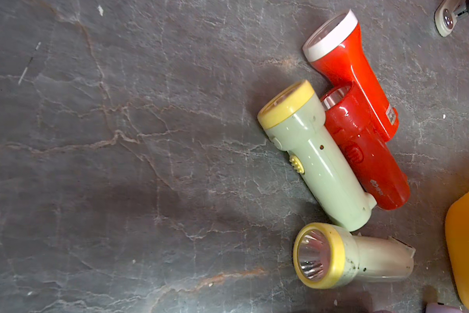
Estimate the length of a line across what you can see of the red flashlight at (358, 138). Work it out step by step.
Real size ≈ 12.2 cm
Edge pixels: (333, 88), (395, 208)
Size in pixels = √((395 − 333)² + (208 − 88)²) = 135 px
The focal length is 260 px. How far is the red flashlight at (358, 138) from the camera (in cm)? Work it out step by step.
Distance from the camera = focal length × real size ÷ size in pixels = 260 × 12.2 ÷ 135 = 23.5 cm
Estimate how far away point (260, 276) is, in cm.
20.2
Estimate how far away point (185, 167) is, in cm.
18.0
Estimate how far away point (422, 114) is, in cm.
34.6
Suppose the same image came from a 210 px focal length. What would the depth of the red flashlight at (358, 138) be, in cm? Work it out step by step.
Distance from the camera = focal length × real size ÷ size in pixels = 210 × 12.2 ÷ 135 = 19.0 cm
